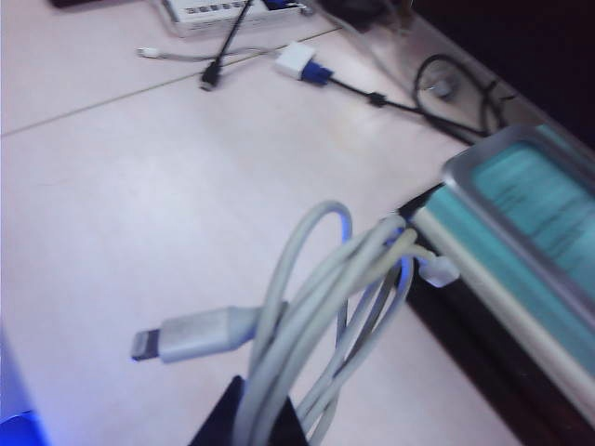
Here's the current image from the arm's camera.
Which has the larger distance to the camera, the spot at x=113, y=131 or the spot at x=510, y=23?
It's the spot at x=113, y=131.

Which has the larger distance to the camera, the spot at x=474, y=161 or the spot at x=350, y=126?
It's the spot at x=350, y=126.

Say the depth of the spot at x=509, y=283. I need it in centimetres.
About 37.0cm from the camera.

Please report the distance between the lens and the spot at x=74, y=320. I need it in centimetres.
I'd say 37.5cm.

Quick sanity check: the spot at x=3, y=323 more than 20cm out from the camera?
Yes

